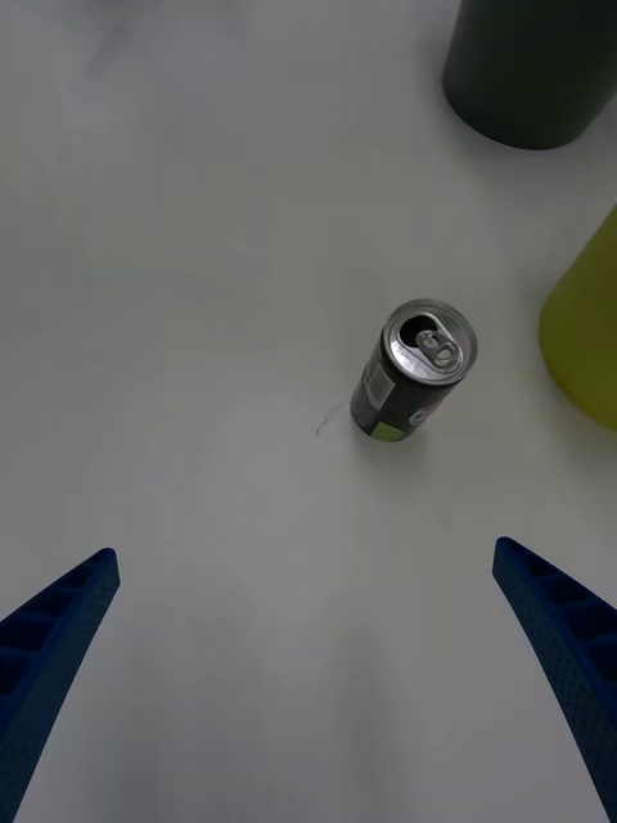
**Any idea how wide the can is (centimeters)? Don't guess: give null if it isn't shown.**
5.0 cm.

